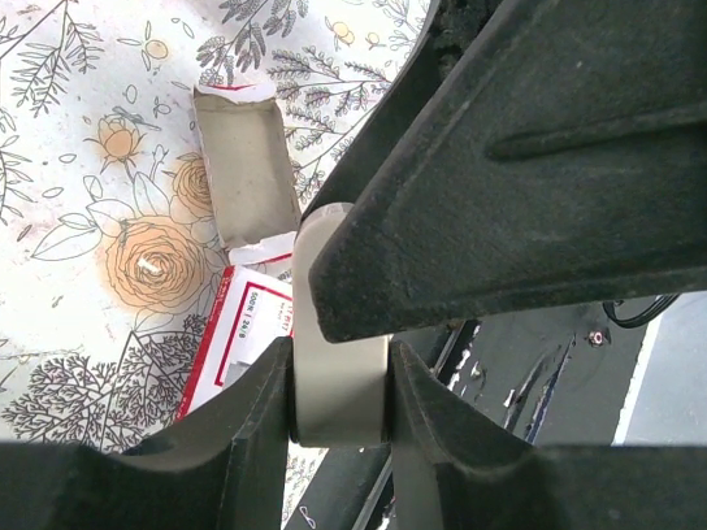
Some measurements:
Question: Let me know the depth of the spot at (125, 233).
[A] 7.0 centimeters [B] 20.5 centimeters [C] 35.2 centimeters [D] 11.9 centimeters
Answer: B

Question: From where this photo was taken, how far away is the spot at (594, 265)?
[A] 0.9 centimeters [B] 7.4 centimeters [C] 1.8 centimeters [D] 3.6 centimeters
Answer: B

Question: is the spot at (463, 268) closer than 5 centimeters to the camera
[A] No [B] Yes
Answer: A

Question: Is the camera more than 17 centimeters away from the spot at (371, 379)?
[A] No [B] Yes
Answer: A

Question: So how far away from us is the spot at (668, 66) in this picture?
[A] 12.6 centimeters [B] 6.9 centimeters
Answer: B

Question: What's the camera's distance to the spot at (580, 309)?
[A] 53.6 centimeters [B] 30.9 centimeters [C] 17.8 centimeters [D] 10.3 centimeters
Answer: B

